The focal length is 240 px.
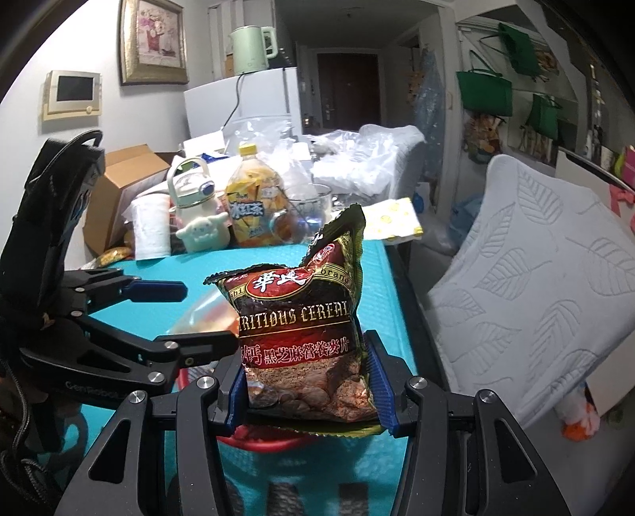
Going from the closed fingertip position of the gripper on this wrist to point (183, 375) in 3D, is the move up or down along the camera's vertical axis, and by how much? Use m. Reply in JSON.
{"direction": "down", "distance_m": 0.059}

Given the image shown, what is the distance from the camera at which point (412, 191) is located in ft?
1.711

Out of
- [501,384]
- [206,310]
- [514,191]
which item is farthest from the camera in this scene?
[514,191]

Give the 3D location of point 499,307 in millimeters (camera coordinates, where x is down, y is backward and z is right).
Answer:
(68, -356, 351)

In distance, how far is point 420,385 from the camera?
2.83 inches

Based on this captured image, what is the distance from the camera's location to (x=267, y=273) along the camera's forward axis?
9.4cm

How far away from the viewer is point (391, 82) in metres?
2.537

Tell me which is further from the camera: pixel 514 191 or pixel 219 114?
pixel 219 114

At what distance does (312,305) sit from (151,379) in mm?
75

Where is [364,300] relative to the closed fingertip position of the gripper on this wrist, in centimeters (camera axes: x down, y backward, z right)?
(0.1, -18.3, 6.7)

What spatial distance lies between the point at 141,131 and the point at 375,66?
11.573 feet

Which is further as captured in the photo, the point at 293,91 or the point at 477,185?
the point at 477,185

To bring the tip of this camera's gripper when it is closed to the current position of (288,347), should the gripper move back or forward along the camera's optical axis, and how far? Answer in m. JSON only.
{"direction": "back", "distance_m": 0.047}

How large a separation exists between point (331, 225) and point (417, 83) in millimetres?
2393

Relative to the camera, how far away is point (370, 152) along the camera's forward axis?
63.2 centimetres

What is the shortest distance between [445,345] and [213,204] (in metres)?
0.552

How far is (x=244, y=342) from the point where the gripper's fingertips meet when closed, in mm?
51

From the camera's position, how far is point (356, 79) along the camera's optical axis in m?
2.765

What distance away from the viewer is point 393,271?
0.351 metres

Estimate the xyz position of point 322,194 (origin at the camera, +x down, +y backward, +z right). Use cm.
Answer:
(-12.9, -39.8, 1.8)

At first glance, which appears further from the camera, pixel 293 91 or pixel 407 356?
pixel 293 91

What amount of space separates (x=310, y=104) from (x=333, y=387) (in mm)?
3957

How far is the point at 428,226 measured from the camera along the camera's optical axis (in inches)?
70.20

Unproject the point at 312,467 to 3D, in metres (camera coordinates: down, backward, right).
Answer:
(0.173, -0.165, 0.000)

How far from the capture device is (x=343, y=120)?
3199 millimetres

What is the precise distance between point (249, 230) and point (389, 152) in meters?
0.398

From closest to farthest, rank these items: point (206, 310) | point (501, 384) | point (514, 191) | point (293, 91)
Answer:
1. point (206, 310)
2. point (501, 384)
3. point (514, 191)
4. point (293, 91)
